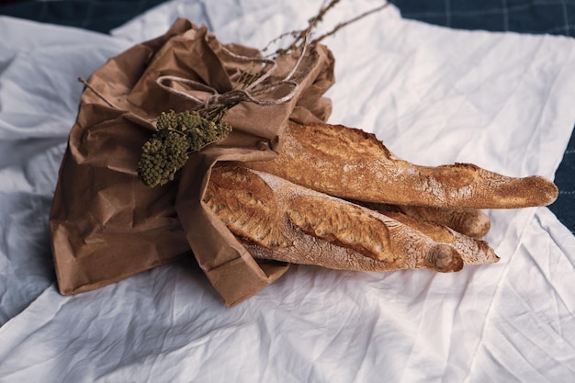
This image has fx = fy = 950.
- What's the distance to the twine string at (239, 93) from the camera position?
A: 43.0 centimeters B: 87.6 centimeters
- B
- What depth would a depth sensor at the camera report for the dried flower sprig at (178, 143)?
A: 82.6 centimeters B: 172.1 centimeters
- A
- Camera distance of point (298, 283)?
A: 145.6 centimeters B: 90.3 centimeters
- B
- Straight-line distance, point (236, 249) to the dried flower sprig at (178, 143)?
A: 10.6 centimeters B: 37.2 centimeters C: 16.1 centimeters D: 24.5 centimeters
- A
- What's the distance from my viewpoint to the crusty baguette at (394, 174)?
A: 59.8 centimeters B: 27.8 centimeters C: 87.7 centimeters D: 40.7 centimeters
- C
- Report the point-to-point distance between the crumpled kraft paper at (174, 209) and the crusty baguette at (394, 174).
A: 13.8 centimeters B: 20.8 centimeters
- B
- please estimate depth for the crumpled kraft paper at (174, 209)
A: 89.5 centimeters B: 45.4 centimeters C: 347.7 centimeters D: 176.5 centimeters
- A
